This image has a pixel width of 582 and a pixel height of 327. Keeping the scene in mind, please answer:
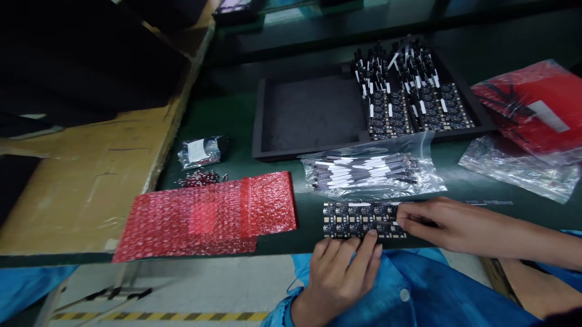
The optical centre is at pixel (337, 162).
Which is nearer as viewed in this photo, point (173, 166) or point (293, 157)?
point (293, 157)

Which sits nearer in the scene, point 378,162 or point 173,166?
point 378,162

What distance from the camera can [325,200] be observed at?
0.262 meters

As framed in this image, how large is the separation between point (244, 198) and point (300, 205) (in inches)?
4.36

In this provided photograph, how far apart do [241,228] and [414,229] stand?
287mm

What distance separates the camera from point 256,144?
278 millimetres

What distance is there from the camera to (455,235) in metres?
0.155

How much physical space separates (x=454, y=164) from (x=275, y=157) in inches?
13.30

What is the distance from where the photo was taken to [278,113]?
1.093 ft

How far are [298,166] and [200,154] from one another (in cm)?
22.0

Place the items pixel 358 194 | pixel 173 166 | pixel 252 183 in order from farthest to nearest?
pixel 173 166 → pixel 252 183 → pixel 358 194

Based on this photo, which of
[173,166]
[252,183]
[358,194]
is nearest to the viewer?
[358,194]

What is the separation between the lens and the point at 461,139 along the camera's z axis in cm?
29.0

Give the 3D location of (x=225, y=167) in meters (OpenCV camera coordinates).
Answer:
(-0.251, 0.015, 0.320)

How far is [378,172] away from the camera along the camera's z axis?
0.873ft

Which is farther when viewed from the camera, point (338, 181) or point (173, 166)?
point (173, 166)

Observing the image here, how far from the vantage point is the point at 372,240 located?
0.207 m

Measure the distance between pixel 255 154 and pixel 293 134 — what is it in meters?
0.093

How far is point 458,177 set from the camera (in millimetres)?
252

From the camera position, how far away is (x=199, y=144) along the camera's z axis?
1.029 feet

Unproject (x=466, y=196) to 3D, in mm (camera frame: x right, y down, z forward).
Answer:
(216, 75, 236)

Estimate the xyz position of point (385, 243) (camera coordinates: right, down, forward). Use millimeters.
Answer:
(80, 175, 231)

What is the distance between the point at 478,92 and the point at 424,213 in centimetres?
32.0
